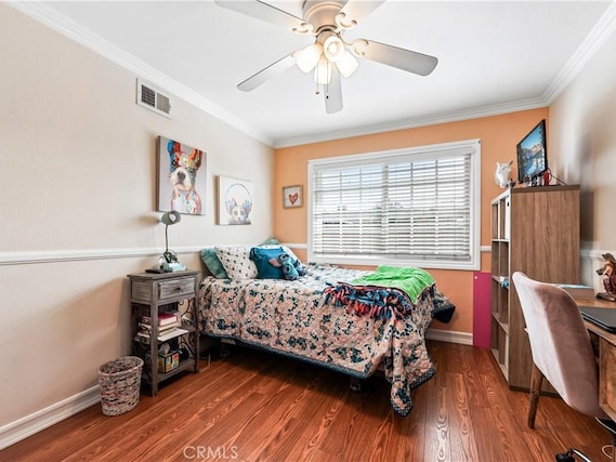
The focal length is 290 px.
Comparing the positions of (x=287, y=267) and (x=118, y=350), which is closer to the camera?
(x=118, y=350)

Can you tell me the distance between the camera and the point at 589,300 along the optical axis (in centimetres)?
156

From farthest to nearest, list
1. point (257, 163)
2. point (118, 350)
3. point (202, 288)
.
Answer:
point (257, 163), point (202, 288), point (118, 350)

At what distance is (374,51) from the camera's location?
157cm

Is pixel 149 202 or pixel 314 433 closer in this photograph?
pixel 314 433

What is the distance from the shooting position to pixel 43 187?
5.60 ft

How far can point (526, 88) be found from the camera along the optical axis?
8.51ft

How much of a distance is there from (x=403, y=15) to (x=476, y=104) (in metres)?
1.63

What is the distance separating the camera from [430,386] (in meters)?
2.16

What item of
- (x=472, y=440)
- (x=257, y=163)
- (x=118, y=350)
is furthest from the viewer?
(x=257, y=163)

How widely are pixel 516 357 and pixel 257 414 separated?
1880mm

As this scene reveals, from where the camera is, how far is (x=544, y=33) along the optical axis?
6.16 ft

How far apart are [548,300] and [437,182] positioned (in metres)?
2.24

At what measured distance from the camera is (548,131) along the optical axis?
2.82 m

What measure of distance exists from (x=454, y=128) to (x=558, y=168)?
3.34 feet

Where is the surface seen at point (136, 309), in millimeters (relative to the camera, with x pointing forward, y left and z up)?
(2186, 1312, -606)

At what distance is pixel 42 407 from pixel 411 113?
384 centimetres

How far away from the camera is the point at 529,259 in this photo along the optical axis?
6.73ft

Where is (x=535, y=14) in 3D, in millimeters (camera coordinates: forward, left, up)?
(1723, -1368, 1303)

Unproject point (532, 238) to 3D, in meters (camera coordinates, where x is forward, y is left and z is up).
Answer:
(2.05, -1.60, -0.05)

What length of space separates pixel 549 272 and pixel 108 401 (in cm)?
307

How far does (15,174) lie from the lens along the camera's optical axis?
62.7 inches

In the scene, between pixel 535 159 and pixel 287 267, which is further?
pixel 287 267
